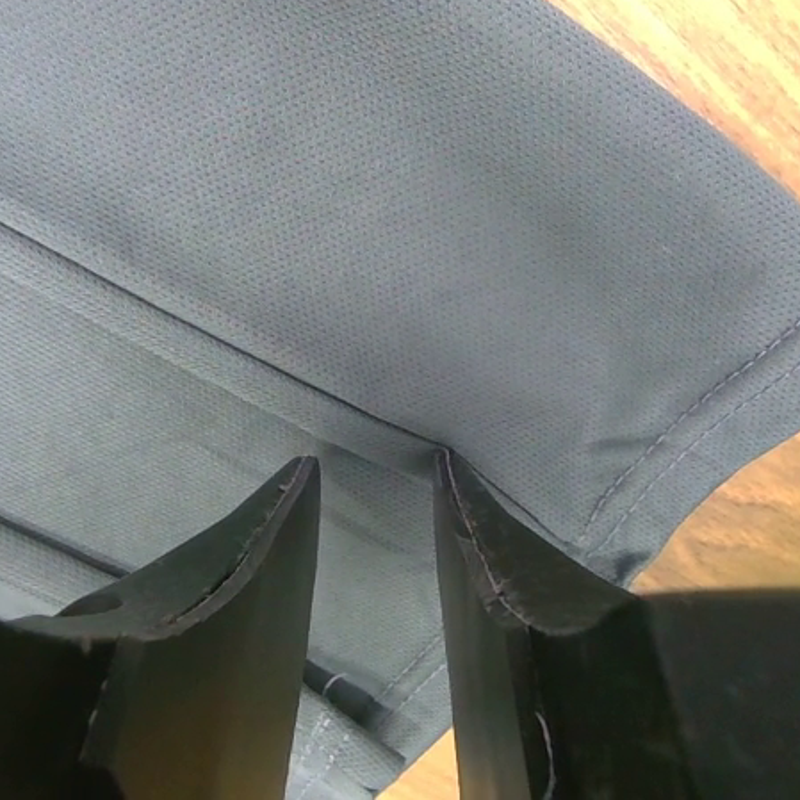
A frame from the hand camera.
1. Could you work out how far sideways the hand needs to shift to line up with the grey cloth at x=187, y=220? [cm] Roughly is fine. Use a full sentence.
For the fingers to line up with the grey cloth at x=187, y=220, the hand should shift 4 centimeters left.
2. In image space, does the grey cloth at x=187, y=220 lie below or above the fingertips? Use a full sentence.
The grey cloth at x=187, y=220 appears above the fingertips in the picture.
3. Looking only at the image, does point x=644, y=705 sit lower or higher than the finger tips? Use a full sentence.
In the image, point x=644, y=705 appears lower than the finger tips.
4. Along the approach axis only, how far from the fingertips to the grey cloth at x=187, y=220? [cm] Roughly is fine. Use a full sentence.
Along the gripper's pointing direction, the grey cloth at x=187, y=220 lies ahead of the fingertips by 3 centimeters.
